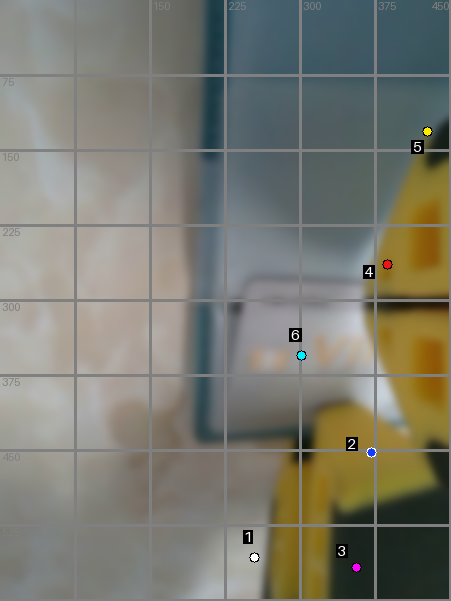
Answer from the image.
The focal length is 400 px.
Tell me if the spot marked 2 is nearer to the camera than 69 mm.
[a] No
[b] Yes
[a]
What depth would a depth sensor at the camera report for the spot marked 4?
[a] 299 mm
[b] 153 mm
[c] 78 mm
[c]
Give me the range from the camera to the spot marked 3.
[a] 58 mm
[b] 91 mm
[b]
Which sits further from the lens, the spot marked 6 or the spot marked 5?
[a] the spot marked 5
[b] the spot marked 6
[b]
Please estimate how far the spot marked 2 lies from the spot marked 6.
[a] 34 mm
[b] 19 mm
[a]
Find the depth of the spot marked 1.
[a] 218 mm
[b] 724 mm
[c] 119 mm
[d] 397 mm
[a]
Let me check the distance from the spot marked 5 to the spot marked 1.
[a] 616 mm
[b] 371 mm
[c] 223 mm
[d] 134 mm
[c]
